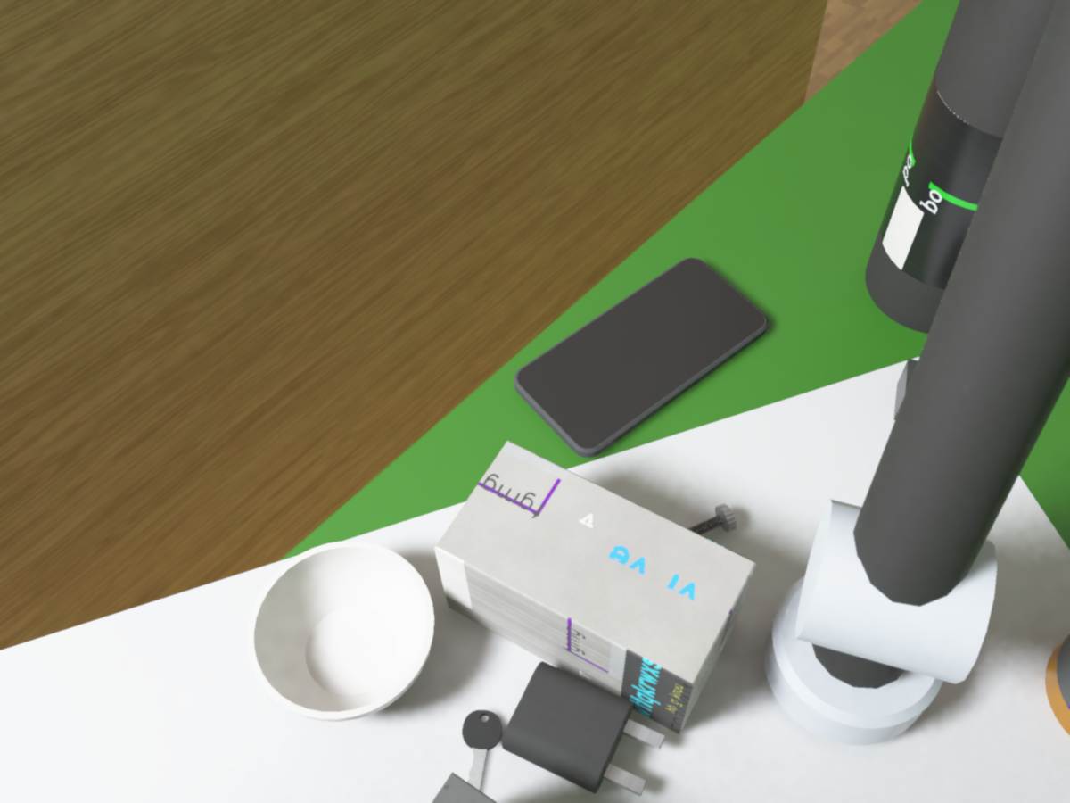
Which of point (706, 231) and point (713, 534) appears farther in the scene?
point (706, 231)

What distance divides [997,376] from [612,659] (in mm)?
215

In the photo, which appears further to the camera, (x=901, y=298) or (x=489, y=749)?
(x=901, y=298)

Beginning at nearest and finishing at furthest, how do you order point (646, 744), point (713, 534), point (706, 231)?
point (646, 744) → point (713, 534) → point (706, 231)

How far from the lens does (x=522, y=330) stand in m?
1.391

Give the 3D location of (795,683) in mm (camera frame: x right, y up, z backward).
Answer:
(116, -126, -493)

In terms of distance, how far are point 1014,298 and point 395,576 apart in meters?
0.320

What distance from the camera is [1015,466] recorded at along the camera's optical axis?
374 millimetres

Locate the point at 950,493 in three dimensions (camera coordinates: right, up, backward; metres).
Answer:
(0.143, -0.032, -0.381)

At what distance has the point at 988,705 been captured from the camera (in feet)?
1.701

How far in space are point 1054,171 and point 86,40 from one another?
0.600 metres

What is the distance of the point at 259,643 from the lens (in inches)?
20.28

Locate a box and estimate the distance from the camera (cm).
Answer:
[593, 583], 48.1 cm

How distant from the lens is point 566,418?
601 mm

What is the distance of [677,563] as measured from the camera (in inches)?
19.11

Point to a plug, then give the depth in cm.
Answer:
[574,730], 49.4 cm

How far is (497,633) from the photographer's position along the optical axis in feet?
1.773

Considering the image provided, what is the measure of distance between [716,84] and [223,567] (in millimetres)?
834

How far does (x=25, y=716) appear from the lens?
0.527m
